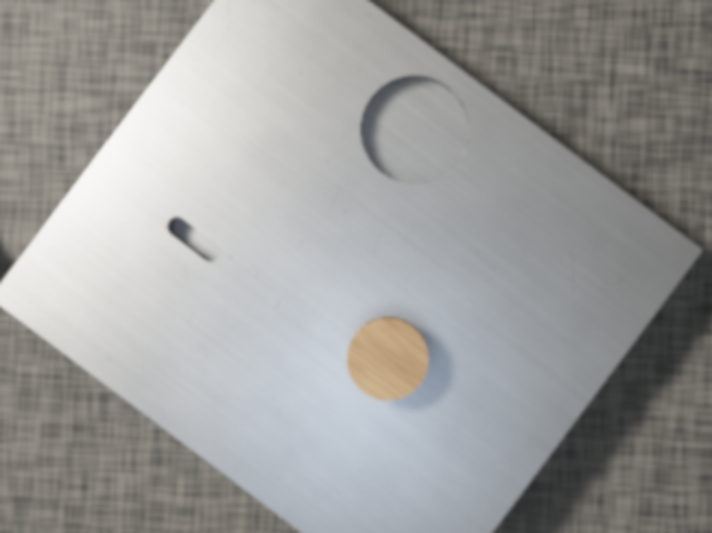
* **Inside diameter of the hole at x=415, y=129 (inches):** 1.6
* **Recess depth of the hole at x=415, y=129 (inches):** 0.4
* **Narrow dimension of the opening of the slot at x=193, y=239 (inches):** 0.3
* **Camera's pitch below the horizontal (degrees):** 88
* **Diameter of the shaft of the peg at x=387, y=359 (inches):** 1.2
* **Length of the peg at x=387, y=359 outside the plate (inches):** 0.7
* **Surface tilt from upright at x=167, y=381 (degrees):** 90
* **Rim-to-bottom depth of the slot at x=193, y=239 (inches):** 0.6
